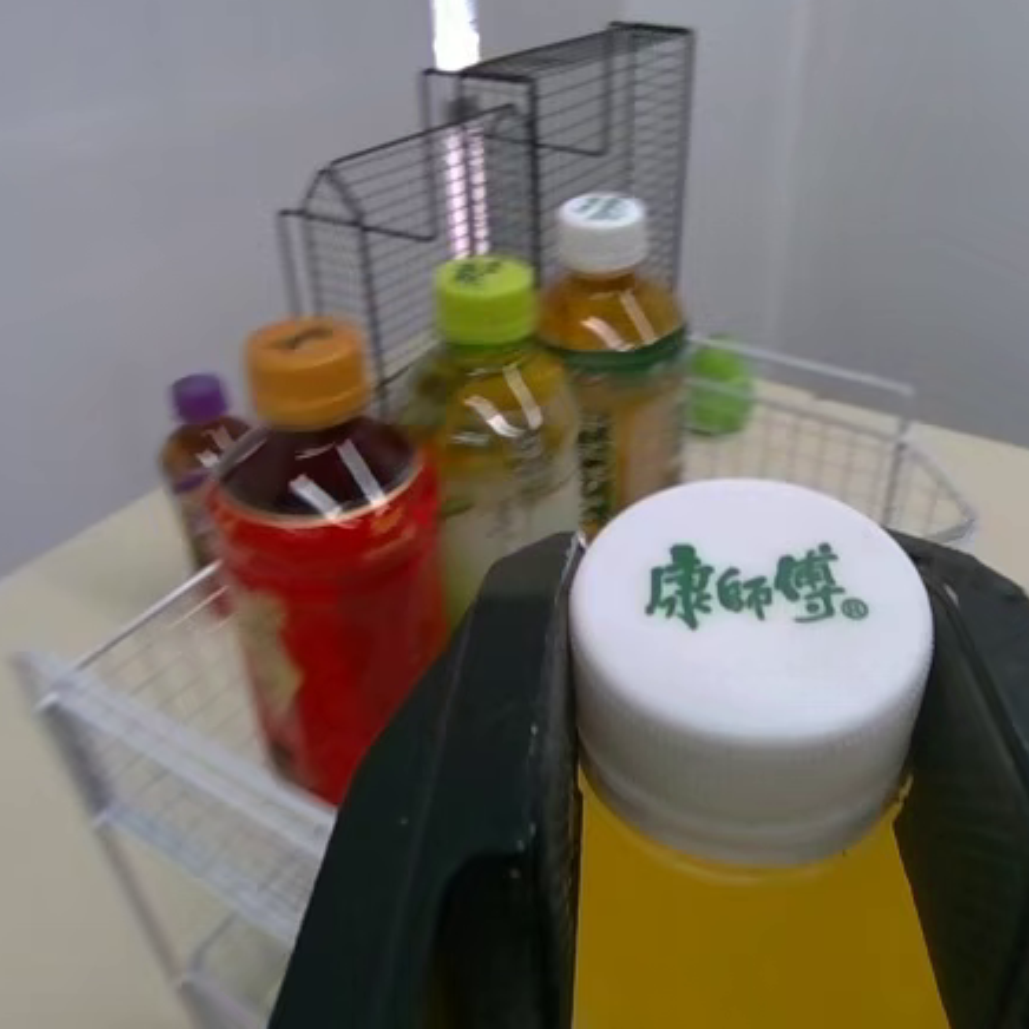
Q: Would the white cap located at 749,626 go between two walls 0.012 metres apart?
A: no
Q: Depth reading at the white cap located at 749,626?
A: 0.076 metres
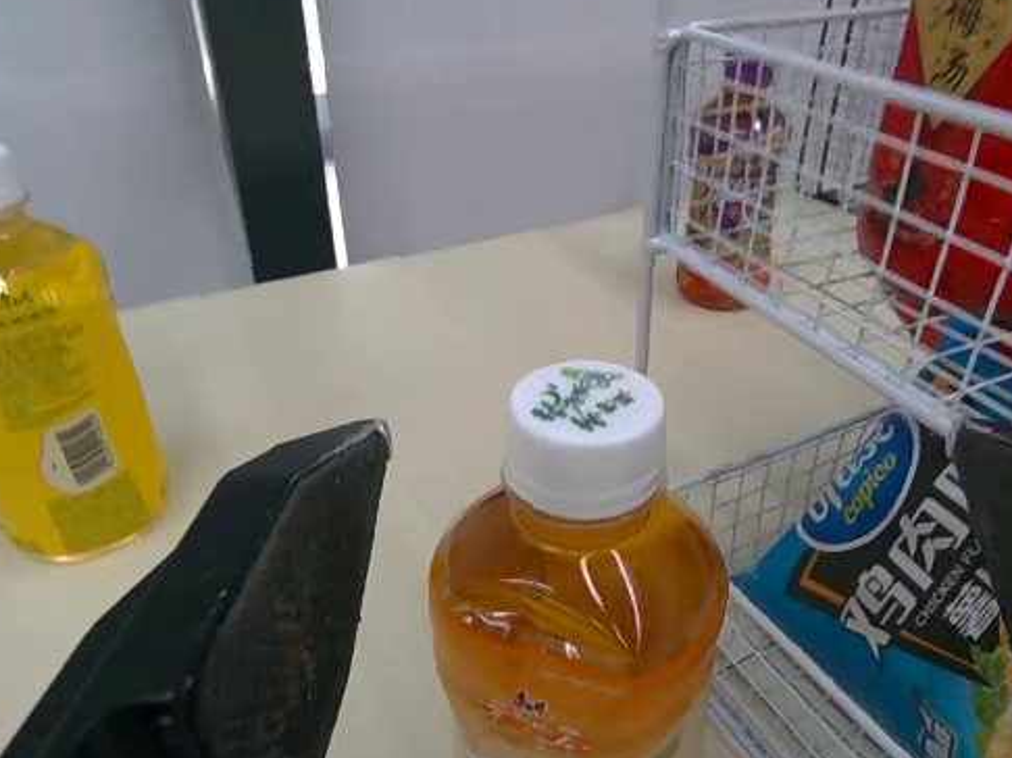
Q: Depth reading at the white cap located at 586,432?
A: 0.146 metres
